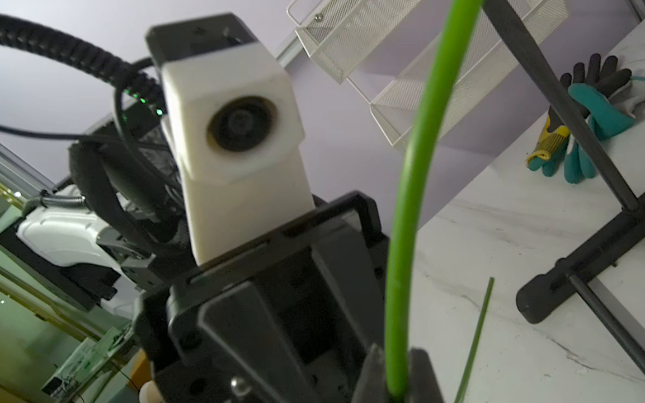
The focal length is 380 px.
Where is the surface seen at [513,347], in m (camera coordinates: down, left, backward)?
(0.151, -0.213, -0.402)

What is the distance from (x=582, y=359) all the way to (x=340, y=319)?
0.320m

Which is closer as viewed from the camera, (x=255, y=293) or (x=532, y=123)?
(x=255, y=293)

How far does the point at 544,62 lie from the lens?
0.287m

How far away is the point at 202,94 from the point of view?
0.108 metres

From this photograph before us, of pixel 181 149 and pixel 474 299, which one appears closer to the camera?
pixel 181 149

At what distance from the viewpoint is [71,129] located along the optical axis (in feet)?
2.488

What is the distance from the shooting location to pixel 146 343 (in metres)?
0.154

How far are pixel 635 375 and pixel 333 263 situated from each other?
1.040 ft

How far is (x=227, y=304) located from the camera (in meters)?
0.137

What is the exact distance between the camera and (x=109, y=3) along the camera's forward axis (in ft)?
2.171

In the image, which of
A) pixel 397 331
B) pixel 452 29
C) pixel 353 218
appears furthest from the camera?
pixel 353 218

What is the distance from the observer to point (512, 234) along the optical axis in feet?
1.652

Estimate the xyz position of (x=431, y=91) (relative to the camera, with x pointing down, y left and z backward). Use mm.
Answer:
(-17, -18, -58)

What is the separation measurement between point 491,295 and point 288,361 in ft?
1.393

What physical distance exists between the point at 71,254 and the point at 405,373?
16.59 inches

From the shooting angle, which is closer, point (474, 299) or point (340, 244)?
point (340, 244)

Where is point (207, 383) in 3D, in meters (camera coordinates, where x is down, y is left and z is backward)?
(0.062, 0.041, -0.161)

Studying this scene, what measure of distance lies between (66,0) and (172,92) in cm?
72.3

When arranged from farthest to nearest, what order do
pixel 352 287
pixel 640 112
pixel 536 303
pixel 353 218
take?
pixel 640 112, pixel 536 303, pixel 353 218, pixel 352 287

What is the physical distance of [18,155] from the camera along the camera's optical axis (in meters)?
0.791

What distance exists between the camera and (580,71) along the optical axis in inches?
22.20

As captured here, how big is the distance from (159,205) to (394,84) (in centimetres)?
50.8
